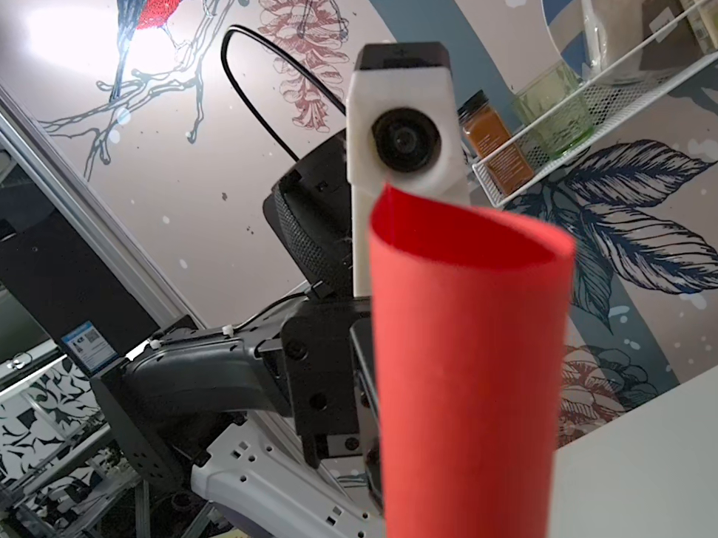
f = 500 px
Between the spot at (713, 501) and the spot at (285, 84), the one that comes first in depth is the spot at (713, 501).
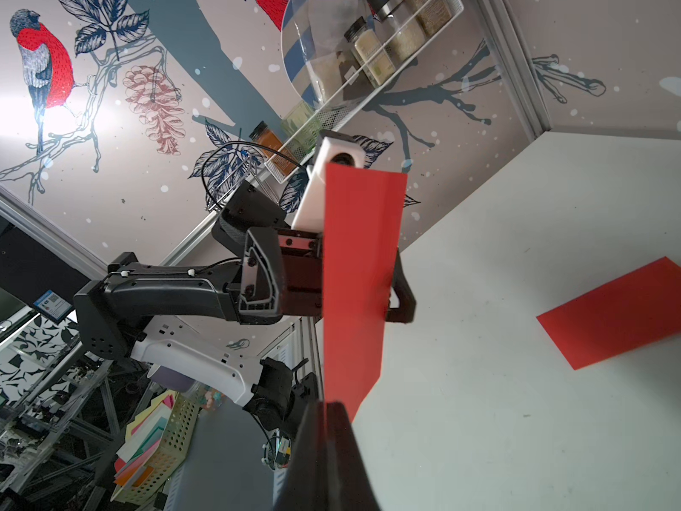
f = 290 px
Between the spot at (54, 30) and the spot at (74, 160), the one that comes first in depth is the spot at (54, 30).
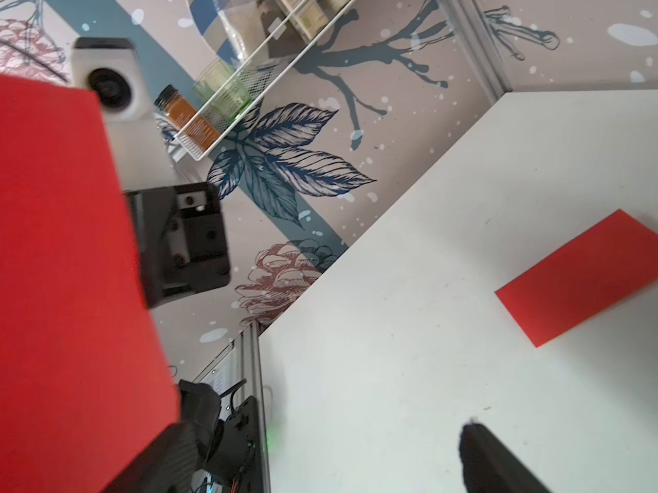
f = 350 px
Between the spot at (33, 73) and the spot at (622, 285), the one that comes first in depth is the spot at (622, 285).
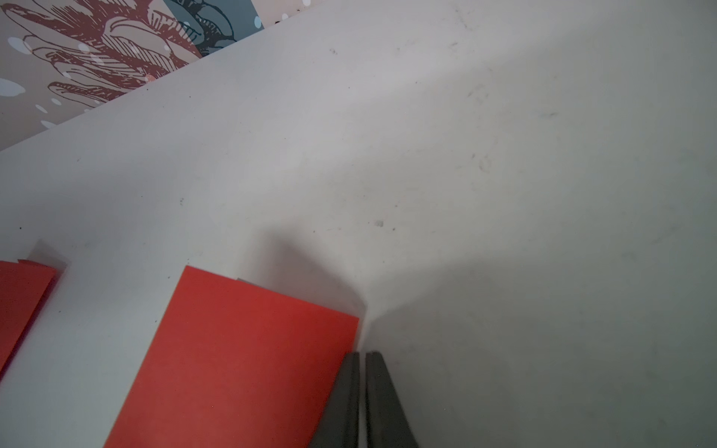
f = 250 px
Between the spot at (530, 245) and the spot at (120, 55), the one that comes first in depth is the spot at (530, 245).
